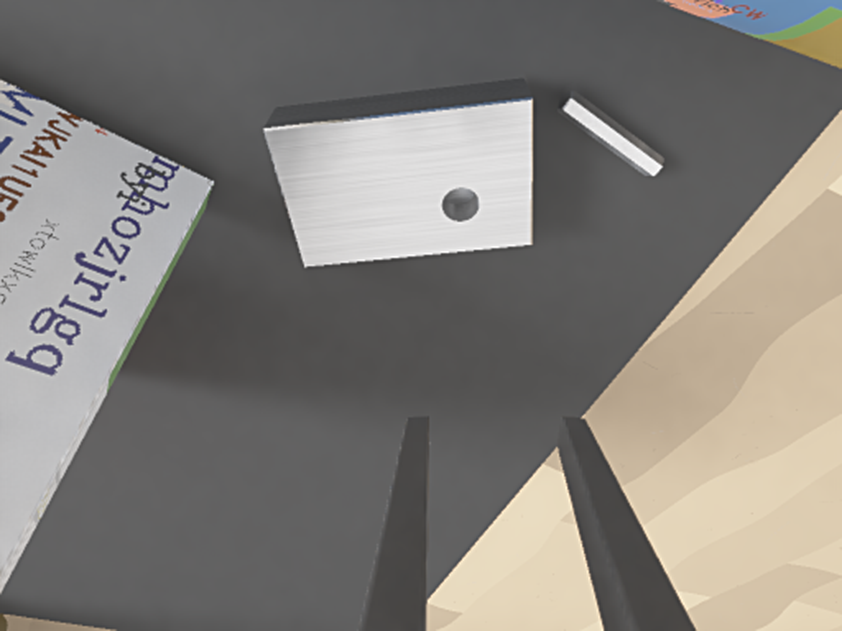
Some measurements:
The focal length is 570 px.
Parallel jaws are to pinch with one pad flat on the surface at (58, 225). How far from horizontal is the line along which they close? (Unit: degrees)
19°
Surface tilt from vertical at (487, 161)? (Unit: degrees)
90°
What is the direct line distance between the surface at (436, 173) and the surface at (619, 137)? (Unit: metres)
0.053m
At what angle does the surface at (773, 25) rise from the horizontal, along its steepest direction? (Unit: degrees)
65°
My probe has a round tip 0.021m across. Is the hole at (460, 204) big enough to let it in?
no
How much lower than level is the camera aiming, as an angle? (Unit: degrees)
51°
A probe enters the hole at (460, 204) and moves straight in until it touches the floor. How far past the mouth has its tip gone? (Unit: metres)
0.010m
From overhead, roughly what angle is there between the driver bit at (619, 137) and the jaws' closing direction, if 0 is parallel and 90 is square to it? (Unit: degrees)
34°
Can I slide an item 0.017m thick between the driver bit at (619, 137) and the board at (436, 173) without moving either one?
no
